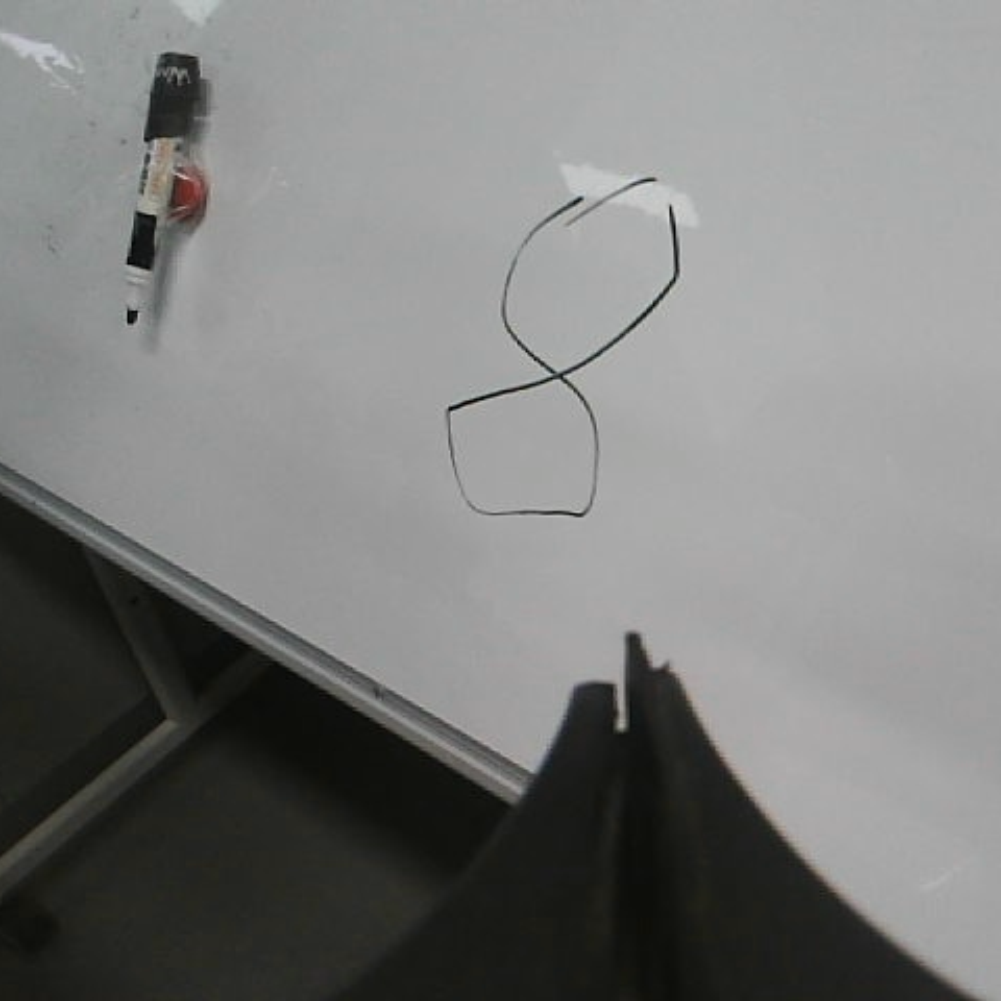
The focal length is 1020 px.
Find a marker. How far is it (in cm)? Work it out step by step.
Position in the image: (176, 84)
Opposite edges: (129, 324), (183, 54)
Size in the image = √((183 − 129)² + (324 − 54)²) = 275 px
Real size ≈ 15.0 cm
Depth = focal length × real size ÷ size in the image = 1020 × 15.0 ÷ 275 = 55.6 cm
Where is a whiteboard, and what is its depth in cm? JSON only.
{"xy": [937, 511], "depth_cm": 36.0}
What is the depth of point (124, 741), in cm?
123.9
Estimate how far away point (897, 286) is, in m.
0.36
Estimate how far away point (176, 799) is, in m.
1.25
